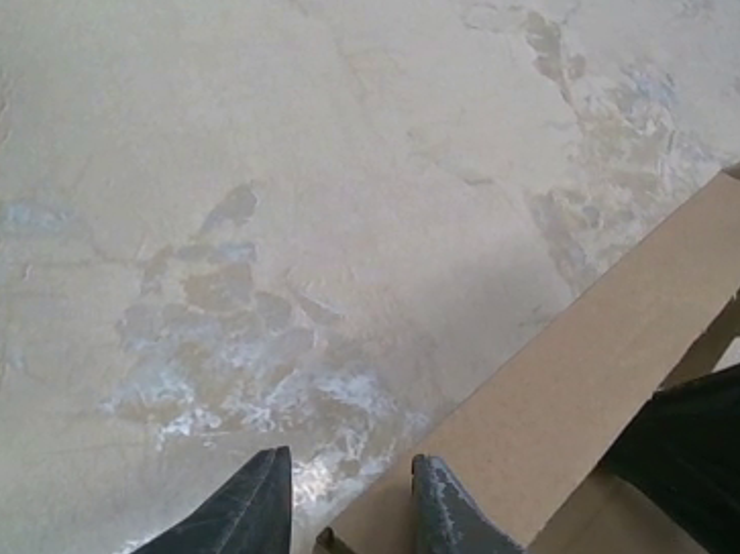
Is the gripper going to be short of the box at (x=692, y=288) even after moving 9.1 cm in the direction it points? nope
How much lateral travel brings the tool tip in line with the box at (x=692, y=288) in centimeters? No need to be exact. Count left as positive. -9
